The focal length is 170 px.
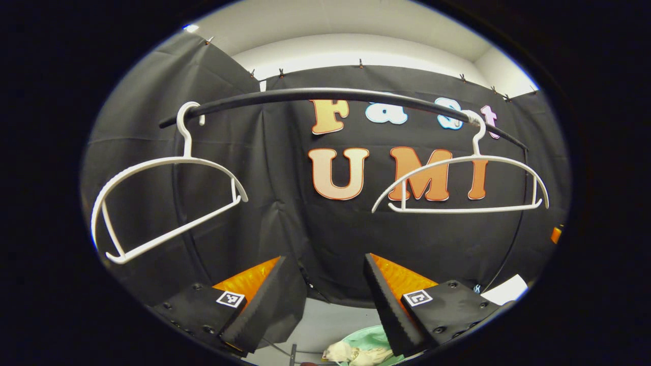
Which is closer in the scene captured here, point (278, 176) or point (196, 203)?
point (196, 203)

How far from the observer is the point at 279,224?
706 mm

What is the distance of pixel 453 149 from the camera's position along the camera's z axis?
53.5cm

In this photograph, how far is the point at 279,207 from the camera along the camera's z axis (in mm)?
719

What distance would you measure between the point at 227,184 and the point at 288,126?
0.414m

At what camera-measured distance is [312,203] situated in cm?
75.2

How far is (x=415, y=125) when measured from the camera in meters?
0.561

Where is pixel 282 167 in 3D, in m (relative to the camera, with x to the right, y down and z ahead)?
(-0.192, -0.093, 0.713)

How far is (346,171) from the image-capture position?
0.657 m

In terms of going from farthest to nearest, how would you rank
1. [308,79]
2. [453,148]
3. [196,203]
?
[308,79]
[453,148]
[196,203]

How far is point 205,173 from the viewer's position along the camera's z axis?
405 mm

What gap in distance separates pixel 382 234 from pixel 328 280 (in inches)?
19.26

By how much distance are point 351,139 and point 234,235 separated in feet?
2.032

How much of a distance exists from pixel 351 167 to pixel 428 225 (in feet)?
1.622

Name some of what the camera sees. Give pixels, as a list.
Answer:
- black metal rail [325, 95]

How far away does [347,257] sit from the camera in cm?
77.7

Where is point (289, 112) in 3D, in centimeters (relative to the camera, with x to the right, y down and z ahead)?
(-16.9, -39.6, 69.2)

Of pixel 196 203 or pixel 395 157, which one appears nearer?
pixel 196 203
